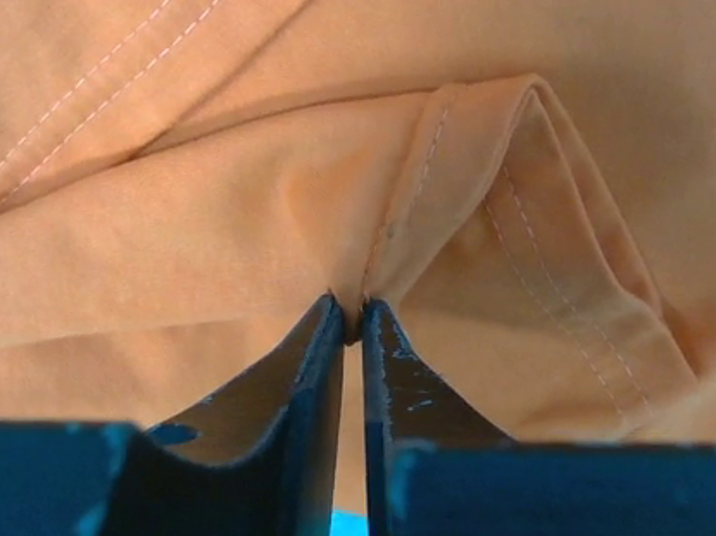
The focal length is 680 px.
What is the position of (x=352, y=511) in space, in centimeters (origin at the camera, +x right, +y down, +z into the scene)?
(-0.1, 6.8, 19.4)

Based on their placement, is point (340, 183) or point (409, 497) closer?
point (409, 497)

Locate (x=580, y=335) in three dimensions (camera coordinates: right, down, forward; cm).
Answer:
(5.0, 1.5, 15.1)

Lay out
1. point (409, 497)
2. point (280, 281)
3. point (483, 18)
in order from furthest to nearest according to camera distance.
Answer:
point (280, 281)
point (483, 18)
point (409, 497)

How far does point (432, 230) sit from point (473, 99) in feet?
0.089

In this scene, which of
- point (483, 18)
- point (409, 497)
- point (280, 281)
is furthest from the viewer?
point (280, 281)

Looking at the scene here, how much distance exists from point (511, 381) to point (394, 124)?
7.0cm

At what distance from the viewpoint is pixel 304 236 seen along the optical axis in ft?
0.468

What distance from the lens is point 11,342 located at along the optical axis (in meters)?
0.158

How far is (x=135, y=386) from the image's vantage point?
6.73 inches

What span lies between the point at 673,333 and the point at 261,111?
10.7cm

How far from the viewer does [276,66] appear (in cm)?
13.3

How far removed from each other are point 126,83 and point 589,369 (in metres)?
0.119

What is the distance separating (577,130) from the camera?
0.135 metres

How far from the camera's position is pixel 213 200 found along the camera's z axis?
0.459ft

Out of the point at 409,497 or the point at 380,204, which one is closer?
the point at 409,497

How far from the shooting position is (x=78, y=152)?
0.472 ft

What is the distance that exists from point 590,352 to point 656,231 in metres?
0.031

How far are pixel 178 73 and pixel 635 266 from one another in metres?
0.104

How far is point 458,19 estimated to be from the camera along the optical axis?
0.413 feet

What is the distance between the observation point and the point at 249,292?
15.0cm

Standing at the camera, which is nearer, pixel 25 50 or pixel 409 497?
pixel 409 497

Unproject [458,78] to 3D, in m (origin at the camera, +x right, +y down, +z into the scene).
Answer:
(0.020, -0.038, 0.131)
